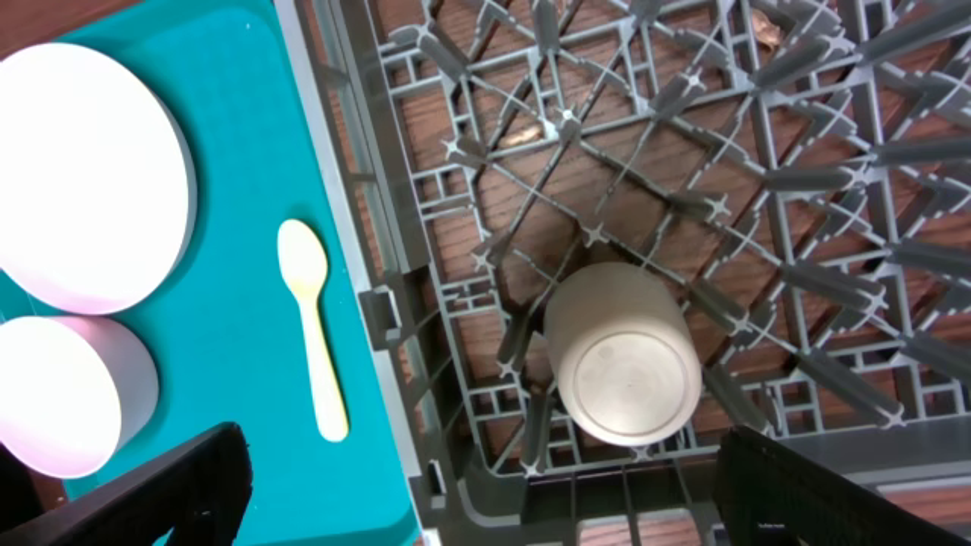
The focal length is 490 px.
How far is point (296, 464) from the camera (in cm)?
37.1
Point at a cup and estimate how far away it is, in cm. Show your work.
Location: (622, 348)
Edge pixels: (555, 377), (687, 331)
Apparent size = √((687 − 555)² + (377 − 331)²) = 140 px
Physical size ≈ 5.6 cm
Distance from the camera = focal length × physical size / apparent size = 490 × 5.6 / 140 = 19.6 cm
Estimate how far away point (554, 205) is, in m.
0.303
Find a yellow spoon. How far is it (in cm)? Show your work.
Location: (298, 243)
Edge pixels: (295, 220), (339, 440)
Apparent size = √((339 − 295)² + (440 − 220)²) = 224 px
Physical size ≈ 15.9 cm
Distance from the camera = focal length × physical size / apparent size = 490 × 15.9 / 224 = 34.8 cm
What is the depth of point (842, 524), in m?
0.063
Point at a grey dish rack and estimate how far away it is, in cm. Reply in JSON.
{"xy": [513, 492], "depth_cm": 30.8}
